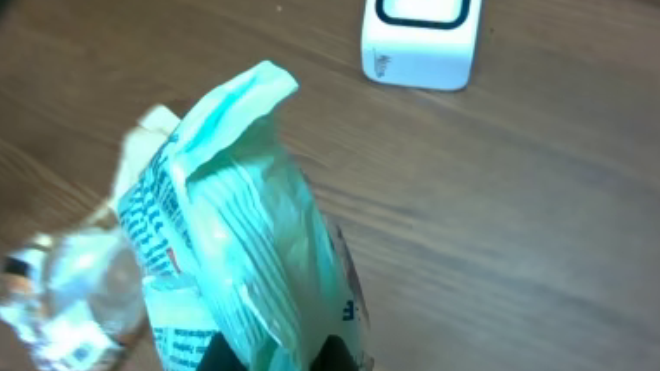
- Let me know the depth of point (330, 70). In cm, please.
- 50.6 centimetres
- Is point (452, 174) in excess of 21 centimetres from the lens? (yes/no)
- Yes
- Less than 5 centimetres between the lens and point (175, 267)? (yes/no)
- No
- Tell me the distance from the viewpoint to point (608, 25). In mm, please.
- 482 millimetres
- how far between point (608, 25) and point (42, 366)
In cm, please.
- 54.5 centimetres
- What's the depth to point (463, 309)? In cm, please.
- 43.3 centimetres
